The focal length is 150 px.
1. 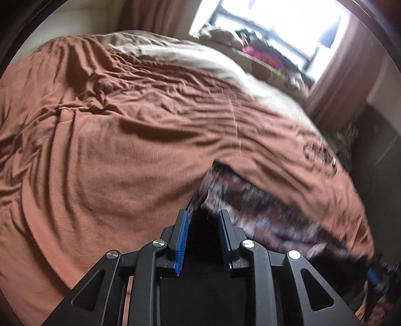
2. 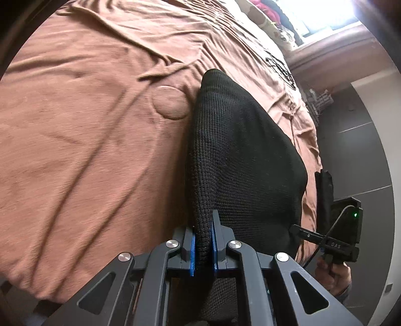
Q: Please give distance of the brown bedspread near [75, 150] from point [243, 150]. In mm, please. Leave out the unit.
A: 161
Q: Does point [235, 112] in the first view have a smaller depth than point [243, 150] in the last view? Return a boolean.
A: False
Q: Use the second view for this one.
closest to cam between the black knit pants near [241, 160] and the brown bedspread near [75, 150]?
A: brown bedspread
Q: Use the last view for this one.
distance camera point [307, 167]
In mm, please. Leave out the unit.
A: 459
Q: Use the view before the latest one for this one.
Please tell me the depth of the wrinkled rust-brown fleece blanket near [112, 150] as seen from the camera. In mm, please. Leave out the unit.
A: 202
